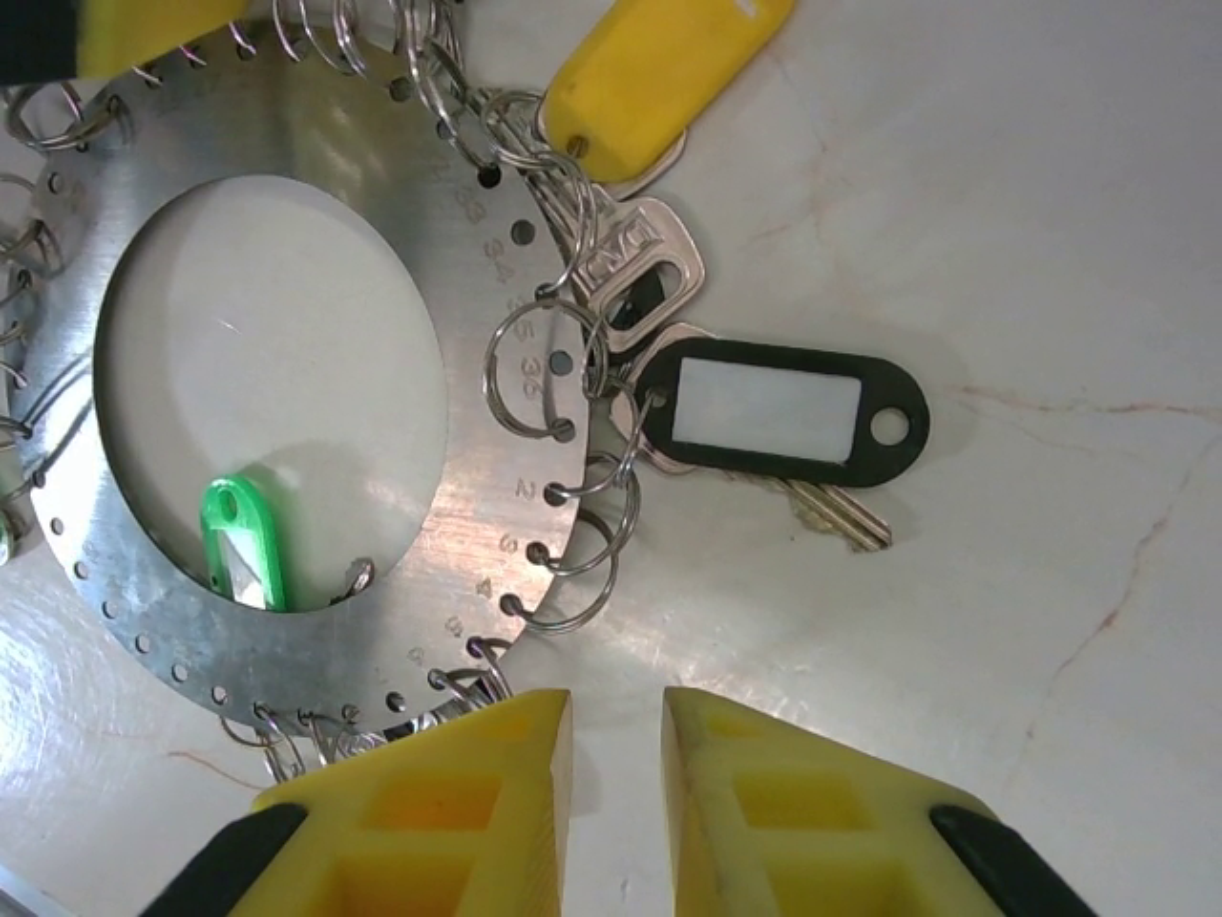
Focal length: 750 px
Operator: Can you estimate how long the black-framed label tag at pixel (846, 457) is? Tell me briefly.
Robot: About 4.9 cm, I think.
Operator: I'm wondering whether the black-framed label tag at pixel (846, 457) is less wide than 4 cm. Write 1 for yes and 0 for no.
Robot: 1
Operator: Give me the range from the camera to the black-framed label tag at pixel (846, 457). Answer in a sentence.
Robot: The camera is 12.6 cm from the black-framed label tag at pixel (846, 457).
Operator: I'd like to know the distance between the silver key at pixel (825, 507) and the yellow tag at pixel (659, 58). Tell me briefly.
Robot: Around 7.9 cm.
